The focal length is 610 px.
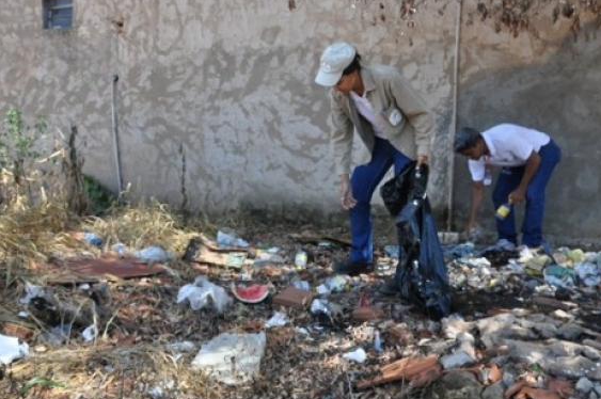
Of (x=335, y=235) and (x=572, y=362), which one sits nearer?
(x=572, y=362)

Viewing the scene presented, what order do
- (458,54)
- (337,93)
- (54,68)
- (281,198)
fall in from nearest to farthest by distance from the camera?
(337,93) → (458,54) → (281,198) → (54,68)

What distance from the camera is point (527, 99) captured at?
15.7 ft

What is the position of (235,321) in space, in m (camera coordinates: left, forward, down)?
(0.34, 3.20, 0.64)

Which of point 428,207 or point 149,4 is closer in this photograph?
point 428,207

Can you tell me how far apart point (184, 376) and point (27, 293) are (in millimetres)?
1186

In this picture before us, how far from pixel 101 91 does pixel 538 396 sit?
581 cm

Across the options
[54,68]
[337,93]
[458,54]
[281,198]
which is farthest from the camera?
[54,68]

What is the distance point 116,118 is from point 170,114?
0.75 metres

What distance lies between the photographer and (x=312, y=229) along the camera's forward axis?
556 centimetres

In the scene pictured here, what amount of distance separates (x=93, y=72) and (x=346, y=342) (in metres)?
5.10

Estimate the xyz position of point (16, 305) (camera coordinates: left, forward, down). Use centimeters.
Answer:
(148, 318, 55)

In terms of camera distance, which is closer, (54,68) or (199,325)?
(199,325)

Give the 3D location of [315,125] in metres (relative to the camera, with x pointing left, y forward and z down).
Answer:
(-0.14, 5.61, -0.69)

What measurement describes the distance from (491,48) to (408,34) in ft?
2.29

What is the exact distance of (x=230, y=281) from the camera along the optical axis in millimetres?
3900

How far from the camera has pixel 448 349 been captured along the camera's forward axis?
2.73m

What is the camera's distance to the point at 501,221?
448 cm

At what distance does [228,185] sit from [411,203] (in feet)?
10.2

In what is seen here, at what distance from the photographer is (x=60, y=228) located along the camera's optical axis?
4.75m

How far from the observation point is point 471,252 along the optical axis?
4419mm

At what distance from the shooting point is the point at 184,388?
8.33 feet

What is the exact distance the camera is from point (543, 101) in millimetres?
4738
